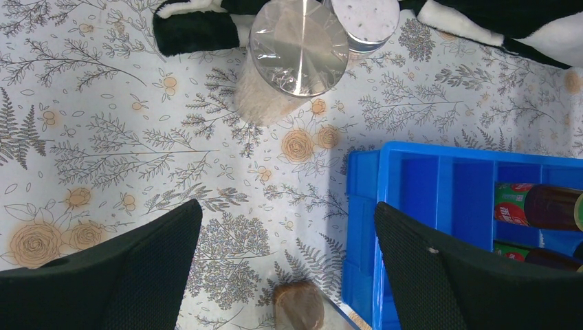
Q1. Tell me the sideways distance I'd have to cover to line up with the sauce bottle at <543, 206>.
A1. 27.6 centimetres to the right

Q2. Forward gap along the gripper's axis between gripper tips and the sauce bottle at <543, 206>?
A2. around 9.2 centimetres

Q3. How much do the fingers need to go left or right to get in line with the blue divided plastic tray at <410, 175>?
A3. 15.1 centimetres to the right

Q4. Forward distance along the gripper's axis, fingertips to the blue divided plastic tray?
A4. around 15.3 centimetres

